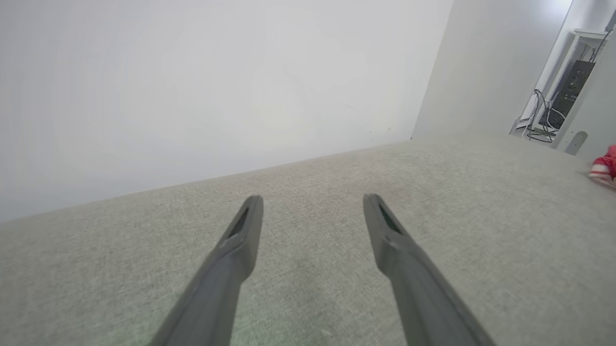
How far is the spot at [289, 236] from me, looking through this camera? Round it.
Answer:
Close to 8 in.
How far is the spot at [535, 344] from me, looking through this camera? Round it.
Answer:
Close to 5 in.
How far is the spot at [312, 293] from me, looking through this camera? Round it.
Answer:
Close to 6 in.
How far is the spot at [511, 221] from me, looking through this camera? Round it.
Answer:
Close to 9 in.
